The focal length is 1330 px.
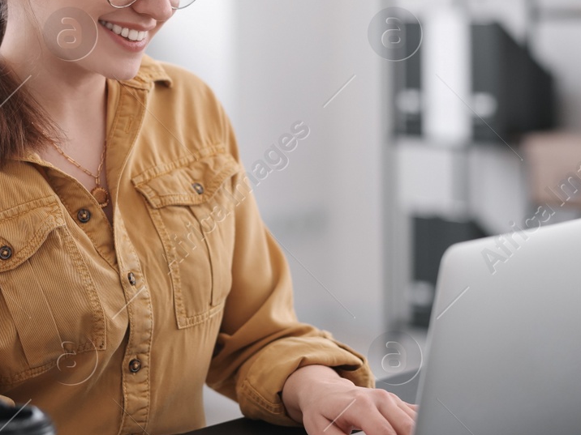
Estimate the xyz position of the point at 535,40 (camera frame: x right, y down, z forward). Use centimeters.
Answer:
(68, -49, 373)

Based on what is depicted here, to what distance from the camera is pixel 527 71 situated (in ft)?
11.9

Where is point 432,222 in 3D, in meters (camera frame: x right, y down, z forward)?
(0.41, 0.01, 3.85)

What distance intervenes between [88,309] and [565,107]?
2690 mm

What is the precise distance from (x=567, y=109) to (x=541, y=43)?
0.66 ft

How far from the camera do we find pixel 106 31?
127 cm

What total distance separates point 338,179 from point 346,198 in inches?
2.8

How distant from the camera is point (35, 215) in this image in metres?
1.24

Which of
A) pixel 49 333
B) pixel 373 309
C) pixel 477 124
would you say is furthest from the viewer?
pixel 373 309

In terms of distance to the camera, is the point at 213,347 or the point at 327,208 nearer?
the point at 213,347

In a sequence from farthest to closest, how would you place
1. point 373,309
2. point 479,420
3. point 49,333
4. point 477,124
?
point 373,309, point 477,124, point 49,333, point 479,420

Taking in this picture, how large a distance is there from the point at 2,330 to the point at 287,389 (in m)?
0.27

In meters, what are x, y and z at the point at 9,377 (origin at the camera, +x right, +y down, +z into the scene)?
(-0.27, 0.15, 1.25)

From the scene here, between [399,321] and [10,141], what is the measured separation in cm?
277

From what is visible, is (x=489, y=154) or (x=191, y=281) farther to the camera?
(x=489, y=154)

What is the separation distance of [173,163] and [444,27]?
7.74 ft

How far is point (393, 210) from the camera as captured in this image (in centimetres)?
390

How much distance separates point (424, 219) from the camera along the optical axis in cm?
387

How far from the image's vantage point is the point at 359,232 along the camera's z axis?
14.2ft

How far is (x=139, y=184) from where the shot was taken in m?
1.35

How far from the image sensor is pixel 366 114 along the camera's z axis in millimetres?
4240

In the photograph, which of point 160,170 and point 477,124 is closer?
point 160,170

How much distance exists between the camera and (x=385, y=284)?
399 centimetres
